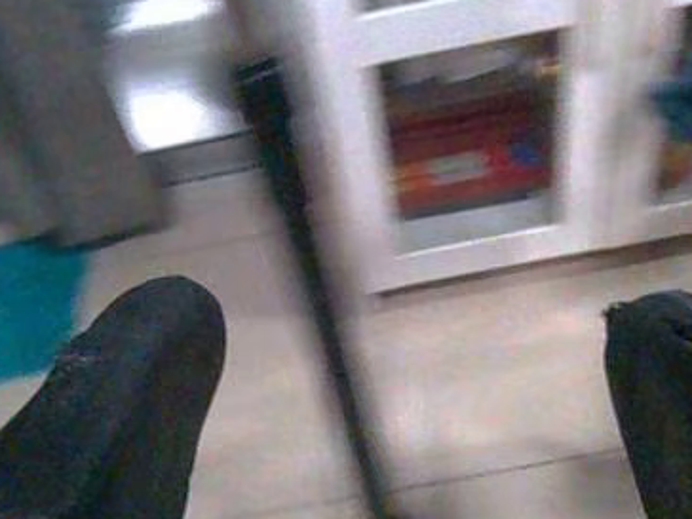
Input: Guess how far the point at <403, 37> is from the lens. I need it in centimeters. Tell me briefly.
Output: I'd say 88.2 cm.
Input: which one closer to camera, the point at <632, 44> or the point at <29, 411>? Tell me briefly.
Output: I'd say the point at <29, 411>.
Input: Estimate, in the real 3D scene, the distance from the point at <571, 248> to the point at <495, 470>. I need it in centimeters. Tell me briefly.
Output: Around 36.5 cm.
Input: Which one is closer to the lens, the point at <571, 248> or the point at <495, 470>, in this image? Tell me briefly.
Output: The point at <495, 470> is closer to the camera.
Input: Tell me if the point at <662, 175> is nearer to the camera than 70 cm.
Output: no
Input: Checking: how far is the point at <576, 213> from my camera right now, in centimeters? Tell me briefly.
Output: Approximately 109.3 cm.
